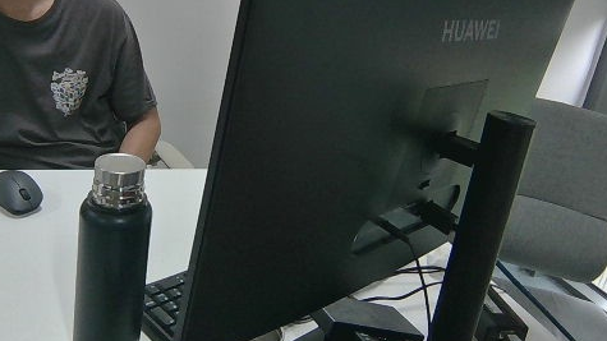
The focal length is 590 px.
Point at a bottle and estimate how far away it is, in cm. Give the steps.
Location: (115, 212)
Edges: (77, 260), (146, 264)
Size in the image = √((146 - 77)² + (264 - 260)²) = 69 px
Real size ≈ 6.7 cm
Depth = focal length × real size / size in the image = 590 × 6.7 / 69 = 57.3 cm
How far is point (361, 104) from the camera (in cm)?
45.7
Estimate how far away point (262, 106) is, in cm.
39.0
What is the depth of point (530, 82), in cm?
68.3
